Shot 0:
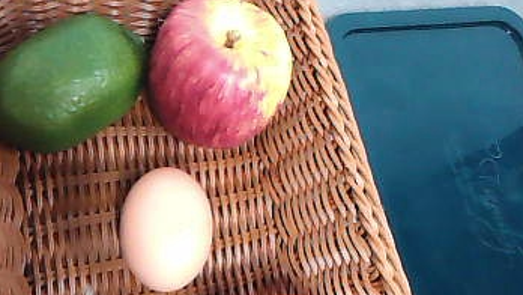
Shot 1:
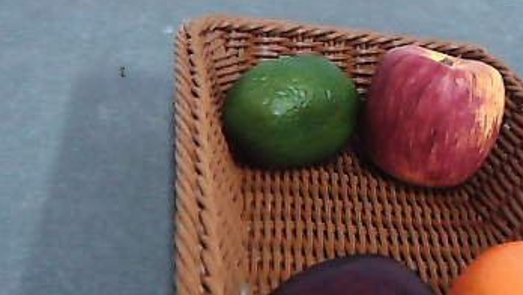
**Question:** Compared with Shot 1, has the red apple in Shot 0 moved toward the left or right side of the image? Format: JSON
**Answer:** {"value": "left"}

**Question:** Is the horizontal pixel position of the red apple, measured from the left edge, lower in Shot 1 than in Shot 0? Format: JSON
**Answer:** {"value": "no"}

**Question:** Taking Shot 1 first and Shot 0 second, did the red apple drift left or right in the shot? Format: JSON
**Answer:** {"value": "left"}

